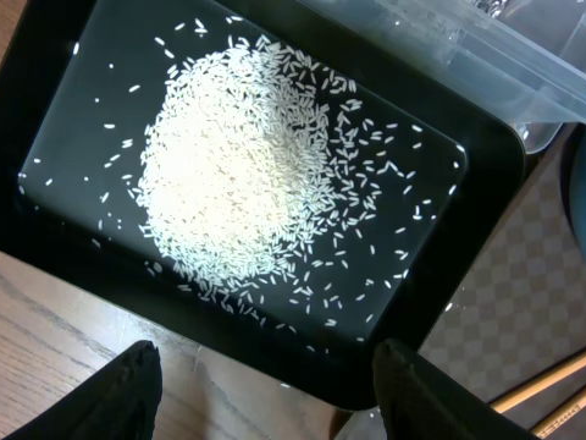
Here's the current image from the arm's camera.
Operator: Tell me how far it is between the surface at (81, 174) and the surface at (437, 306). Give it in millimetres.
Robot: around 234 millimetres
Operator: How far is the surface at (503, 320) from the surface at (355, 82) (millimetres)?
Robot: around 194 millimetres
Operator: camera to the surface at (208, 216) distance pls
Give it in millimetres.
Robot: around 250 millimetres
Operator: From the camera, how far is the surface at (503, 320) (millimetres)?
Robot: around 288 millimetres
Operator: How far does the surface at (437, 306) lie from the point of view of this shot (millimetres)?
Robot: around 247 millimetres
